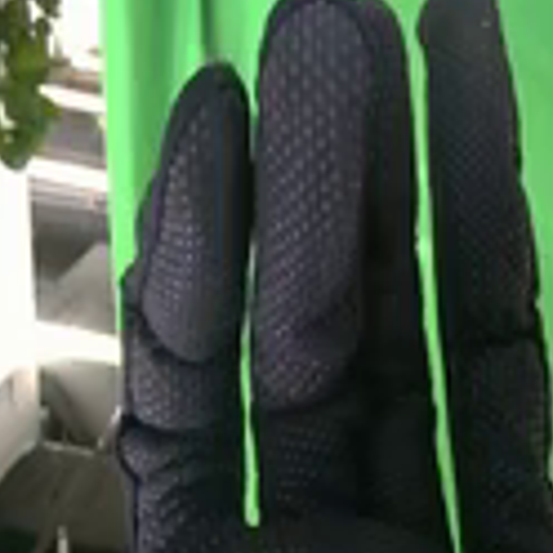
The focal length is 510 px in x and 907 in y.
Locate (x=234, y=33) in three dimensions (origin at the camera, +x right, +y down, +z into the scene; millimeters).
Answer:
(-99, -337, 1265)

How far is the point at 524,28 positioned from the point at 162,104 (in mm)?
889

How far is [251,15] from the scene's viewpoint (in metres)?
1.242

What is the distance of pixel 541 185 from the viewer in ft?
3.670

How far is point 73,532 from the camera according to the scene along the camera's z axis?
8.506 feet

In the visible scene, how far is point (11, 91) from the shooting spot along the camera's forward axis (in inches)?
111.27

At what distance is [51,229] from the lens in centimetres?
423.1

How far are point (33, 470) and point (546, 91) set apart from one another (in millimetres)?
2692

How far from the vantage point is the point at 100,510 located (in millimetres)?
2622

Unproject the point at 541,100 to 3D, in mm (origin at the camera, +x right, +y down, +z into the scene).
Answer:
(613, -230, 1079)

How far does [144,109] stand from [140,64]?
63 millimetres

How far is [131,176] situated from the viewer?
135.7 centimetres

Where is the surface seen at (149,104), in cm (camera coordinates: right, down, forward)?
(-31.1, -24.3, 132.6)

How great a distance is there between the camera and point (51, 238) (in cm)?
423.2

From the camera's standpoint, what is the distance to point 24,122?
2.868m

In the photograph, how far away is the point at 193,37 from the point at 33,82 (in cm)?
188.6
